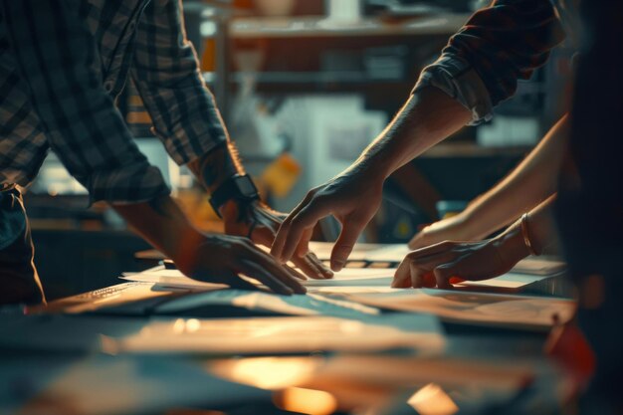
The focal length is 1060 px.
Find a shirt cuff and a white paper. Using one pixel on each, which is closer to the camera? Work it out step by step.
Shirt cuff: pixel (127, 184), depth: about 158.7 cm
White paper: pixel (272, 337), depth: about 123.5 cm
Comparison: 123.5 < 158.7
Answer: white paper
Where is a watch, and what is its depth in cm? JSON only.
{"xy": [234, 191], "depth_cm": 197.9}
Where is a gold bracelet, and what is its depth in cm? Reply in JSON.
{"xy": [527, 235], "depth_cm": 162.5}
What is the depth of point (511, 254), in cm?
162.5
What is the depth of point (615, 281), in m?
0.94
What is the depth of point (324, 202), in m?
1.67
